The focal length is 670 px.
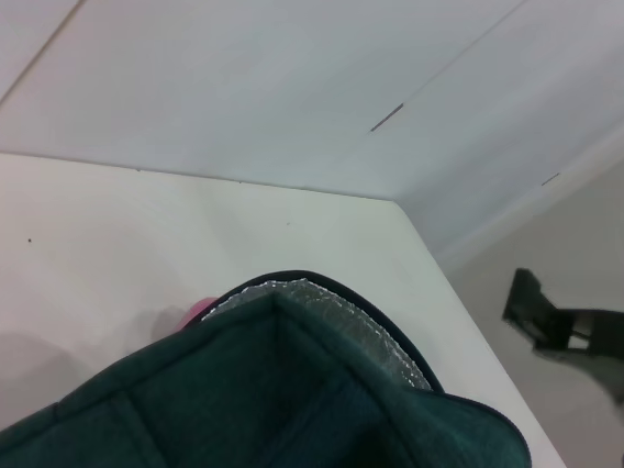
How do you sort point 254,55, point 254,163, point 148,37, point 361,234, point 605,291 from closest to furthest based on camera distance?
point 148,37, point 254,55, point 254,163, point 361,234, point 605,291

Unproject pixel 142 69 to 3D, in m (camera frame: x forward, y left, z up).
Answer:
(0.434, 0.109, 0.106)

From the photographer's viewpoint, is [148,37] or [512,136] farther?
[512,136]

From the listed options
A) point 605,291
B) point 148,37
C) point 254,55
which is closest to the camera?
point 148,37

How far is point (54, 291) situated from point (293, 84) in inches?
9.61

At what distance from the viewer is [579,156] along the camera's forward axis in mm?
1207

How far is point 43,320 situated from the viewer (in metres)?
0.391

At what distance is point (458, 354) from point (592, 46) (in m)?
0.391

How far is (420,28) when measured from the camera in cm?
55.0

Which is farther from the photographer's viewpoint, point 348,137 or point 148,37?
point 348,137

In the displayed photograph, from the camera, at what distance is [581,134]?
3.566ft

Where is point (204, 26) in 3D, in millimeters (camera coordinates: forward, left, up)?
(425, 67, 131)

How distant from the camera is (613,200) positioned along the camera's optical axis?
142.5cm

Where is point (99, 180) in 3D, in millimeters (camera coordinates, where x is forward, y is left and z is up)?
(499, 157, 40)

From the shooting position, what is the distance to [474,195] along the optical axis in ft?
3.629

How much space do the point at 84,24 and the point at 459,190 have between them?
0.765m

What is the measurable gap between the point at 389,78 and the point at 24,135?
0.314 metres

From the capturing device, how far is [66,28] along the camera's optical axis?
374 millimetres

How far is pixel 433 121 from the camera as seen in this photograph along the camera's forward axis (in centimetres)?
74.6

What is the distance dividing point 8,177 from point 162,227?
0.400ft

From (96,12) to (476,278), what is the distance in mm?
1319

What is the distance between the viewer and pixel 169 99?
47.6 cm
